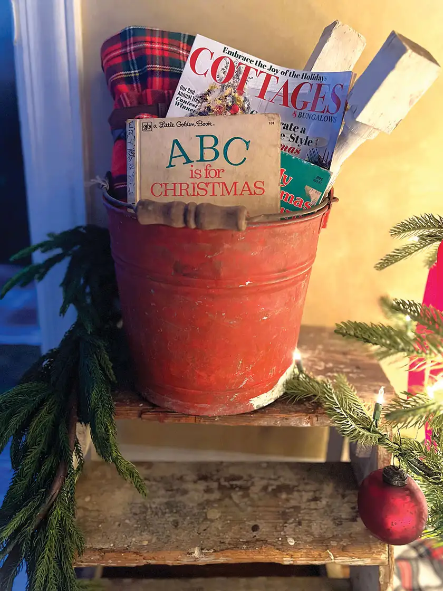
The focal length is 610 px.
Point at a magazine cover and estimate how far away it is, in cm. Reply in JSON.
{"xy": [266, 93], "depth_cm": 74.3}
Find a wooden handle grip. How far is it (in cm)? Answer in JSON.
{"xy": [192, 216], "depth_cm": 62.0}
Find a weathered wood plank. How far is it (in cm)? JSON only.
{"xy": [225, 515], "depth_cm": 83.8}
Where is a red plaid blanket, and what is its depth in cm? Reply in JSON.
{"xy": [141, 82], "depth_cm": 77.9}
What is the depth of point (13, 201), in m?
0.96
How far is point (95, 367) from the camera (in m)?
0.75
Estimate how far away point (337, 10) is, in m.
0.85
